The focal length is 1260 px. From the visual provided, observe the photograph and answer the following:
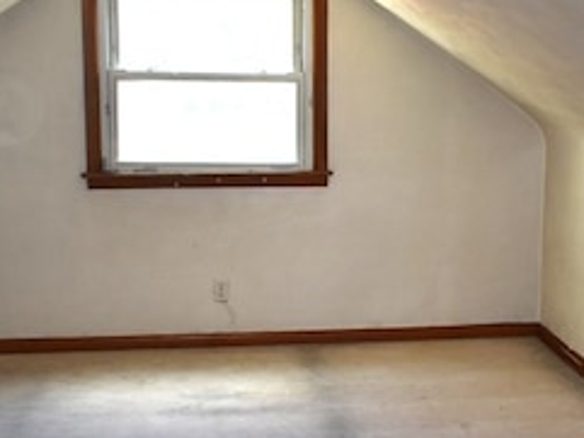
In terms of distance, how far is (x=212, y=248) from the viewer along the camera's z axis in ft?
20.1

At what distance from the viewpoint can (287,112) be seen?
6.13 meters

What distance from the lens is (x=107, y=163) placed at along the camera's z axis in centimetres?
603

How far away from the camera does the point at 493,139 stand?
6.12m

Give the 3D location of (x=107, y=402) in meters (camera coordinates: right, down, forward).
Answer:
(-0.74, 0.75, 5.24)

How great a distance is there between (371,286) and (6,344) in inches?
68.2

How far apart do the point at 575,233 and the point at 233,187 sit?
1623mm

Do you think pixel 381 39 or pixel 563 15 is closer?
pixel 563 15

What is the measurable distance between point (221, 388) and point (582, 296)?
64.6 inches

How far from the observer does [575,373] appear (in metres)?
5.50

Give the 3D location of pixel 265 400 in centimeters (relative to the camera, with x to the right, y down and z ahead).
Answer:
(-11, 75, 522)

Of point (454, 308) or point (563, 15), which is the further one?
point (454, 308)

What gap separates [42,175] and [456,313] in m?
2.06

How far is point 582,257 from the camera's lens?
219 inches

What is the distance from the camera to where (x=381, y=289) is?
6.20m

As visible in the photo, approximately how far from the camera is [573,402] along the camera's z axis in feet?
16.6

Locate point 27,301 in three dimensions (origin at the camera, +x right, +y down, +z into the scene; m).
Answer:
(-1.21, 0.39, 6.07)

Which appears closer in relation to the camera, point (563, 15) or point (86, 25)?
point (563, 15)

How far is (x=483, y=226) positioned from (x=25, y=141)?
2.18 m

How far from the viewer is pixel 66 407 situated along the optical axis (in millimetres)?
5185

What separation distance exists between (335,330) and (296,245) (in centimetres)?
46
